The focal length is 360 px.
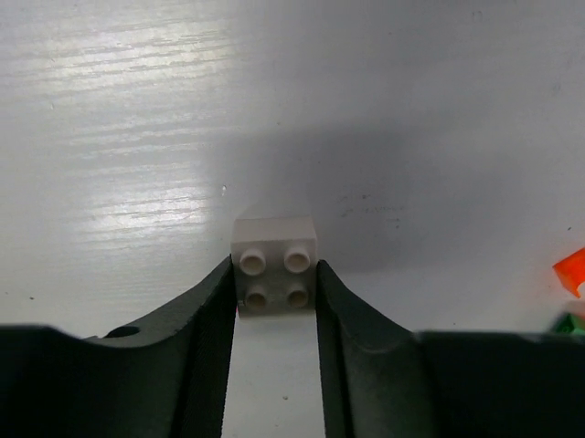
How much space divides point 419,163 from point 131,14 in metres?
0.114

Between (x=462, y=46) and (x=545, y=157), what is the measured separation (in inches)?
2.27

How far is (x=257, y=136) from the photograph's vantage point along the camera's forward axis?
0.433 feet

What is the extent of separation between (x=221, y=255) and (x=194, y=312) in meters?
0.065

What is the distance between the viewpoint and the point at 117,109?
0.412 feet

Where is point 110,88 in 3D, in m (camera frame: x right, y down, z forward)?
(-0.063, -0.046, 0.123)

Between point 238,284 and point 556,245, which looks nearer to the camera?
point 238,284

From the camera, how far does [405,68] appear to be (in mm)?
125

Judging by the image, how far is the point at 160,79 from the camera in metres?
0.122

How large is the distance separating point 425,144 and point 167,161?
0.322ft

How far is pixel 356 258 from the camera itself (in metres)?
0.156

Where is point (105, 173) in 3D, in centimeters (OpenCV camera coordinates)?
(-7.0, -1.8, 13.5)

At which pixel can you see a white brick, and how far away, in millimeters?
(274,265), 130 millimeters

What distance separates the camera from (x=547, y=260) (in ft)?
0.531

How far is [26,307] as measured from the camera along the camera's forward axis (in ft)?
0.519

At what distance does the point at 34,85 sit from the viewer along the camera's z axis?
0.397 feet

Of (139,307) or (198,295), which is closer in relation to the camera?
(198,295)

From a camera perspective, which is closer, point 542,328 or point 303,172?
point 303,172

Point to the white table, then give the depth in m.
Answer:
[411, 109], 0.131 m
